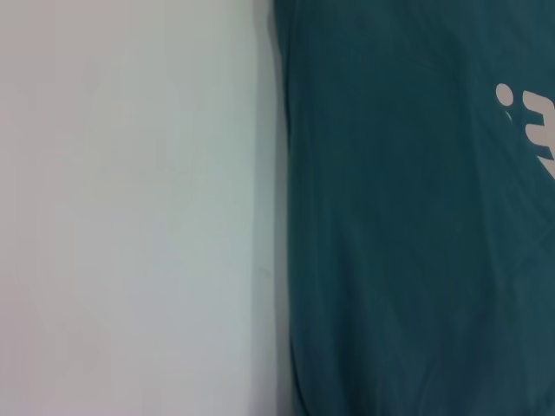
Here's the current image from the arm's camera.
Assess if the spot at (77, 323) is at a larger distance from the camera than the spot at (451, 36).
nope
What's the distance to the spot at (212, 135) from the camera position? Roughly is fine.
210 mm
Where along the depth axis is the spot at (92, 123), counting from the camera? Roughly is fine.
189 mm
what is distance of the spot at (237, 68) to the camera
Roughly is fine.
224 mm
